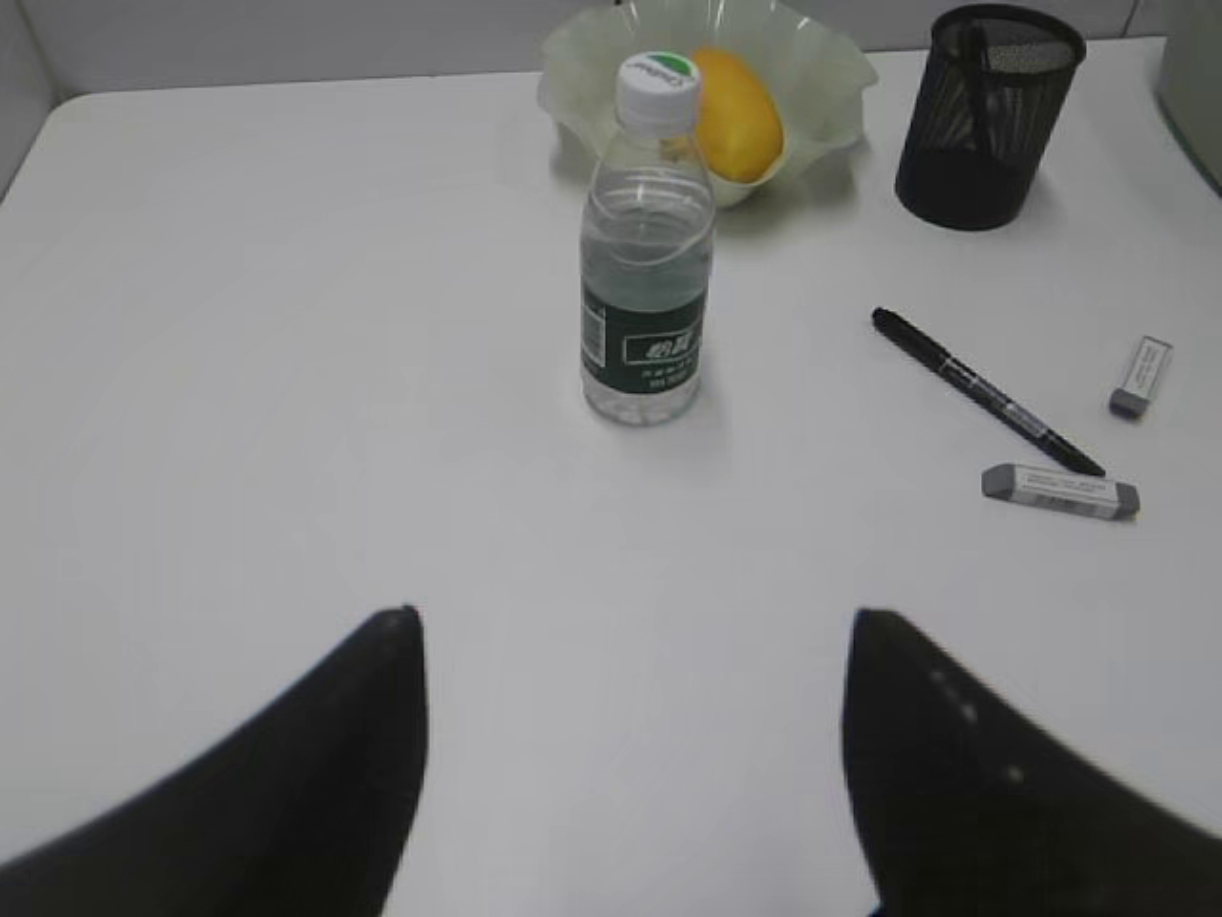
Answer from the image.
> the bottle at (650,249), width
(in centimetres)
About 5.5 cm, judging by the image.
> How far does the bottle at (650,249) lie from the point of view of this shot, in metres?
Maybe 0.383 m.
